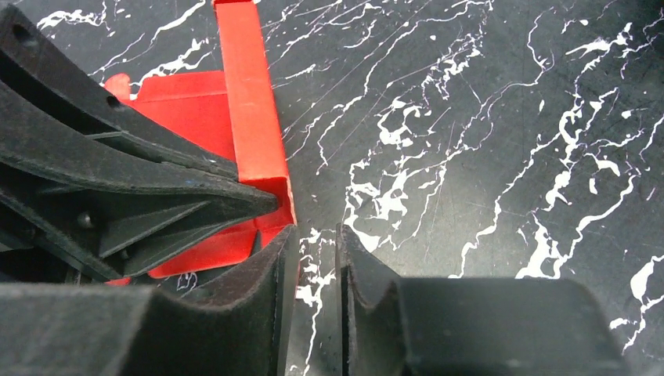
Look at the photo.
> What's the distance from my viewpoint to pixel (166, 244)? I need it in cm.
16.1
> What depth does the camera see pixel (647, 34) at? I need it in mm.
272
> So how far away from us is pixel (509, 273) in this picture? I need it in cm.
21.4
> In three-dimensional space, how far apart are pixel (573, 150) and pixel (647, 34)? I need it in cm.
13.0
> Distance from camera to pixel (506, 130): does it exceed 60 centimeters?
no
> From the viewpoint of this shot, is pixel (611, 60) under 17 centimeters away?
no
